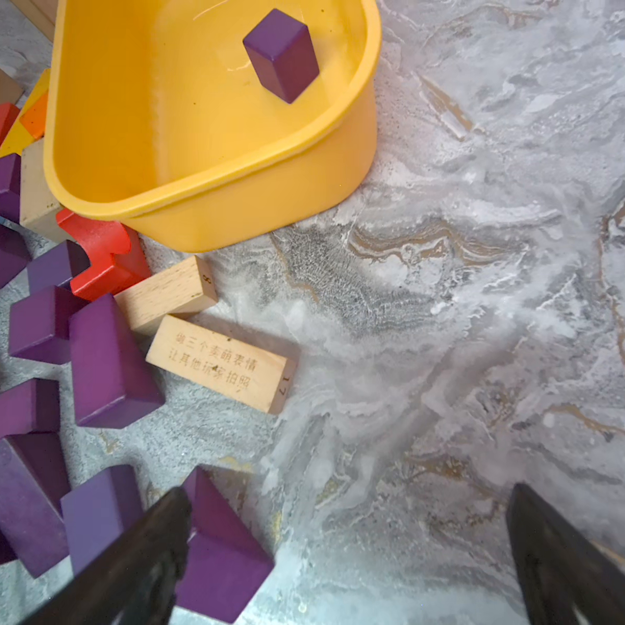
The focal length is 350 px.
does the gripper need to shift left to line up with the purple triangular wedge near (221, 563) yep
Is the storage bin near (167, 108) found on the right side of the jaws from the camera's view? nope
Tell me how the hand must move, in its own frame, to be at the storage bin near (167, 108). Shift 12.6 cm to the left, 9.4 cm up and 21.6 cm forward.
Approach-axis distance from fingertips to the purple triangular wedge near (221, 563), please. Close to 2.1 cm.
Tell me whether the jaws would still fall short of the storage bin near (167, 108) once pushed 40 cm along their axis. nope
